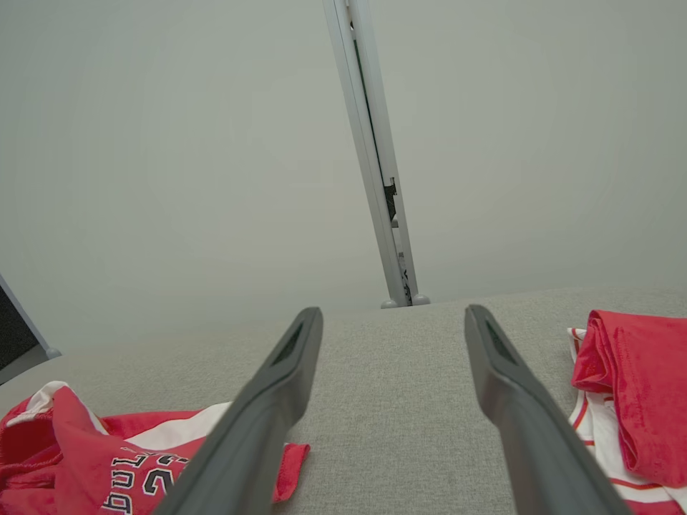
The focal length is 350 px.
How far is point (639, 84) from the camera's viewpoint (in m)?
0.533

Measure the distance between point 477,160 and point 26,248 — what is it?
3.475 ft

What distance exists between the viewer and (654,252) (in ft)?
2.001

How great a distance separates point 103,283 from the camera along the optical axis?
0.917 metres

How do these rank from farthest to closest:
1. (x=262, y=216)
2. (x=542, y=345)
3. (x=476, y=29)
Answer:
(x=262, y=216)
(x=476, y=29)
(x=542, y=345)

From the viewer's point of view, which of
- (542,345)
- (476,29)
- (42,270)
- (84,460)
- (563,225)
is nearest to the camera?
(84,460)

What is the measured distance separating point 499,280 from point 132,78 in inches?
31.86

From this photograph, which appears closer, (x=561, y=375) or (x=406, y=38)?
(x=561, y=375)

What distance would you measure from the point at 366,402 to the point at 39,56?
90.2 cm

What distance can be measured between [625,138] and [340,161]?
1.663 feet

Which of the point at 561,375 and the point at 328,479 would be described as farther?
the point at 561,375

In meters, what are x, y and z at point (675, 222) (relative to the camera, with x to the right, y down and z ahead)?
(0.617, -0.070, 0.582)

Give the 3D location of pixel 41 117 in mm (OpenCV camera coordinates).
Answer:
(-608, -281, 794)

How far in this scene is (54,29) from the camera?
2.372ft

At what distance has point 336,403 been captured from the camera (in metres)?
0.309

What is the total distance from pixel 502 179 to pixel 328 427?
55.2 centimetres

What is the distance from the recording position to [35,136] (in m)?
0.812

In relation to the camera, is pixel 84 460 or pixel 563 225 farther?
pixel 563 225

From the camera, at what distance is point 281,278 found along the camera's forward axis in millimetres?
808

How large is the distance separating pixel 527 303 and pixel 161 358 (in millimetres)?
486

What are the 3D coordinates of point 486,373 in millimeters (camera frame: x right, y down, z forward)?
(34, 27, 78)

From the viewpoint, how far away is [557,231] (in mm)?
645

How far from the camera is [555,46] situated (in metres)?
0.550
